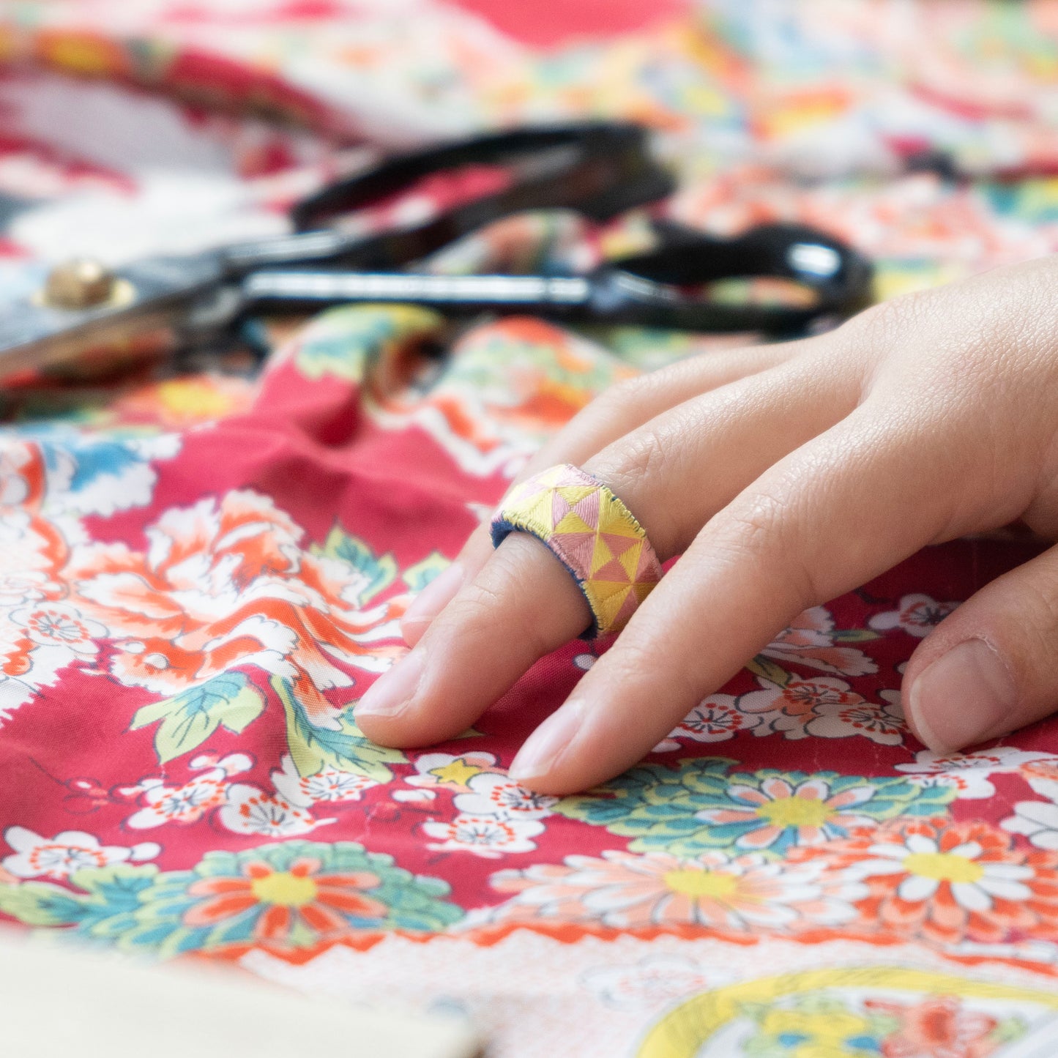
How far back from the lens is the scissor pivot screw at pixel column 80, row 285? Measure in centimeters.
That's 31.2 centimeters.

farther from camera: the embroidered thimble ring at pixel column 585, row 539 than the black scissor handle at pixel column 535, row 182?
no

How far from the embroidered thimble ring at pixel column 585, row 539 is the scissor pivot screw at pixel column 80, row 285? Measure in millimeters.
Close to 128 millimeters.

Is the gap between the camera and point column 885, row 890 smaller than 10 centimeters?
no

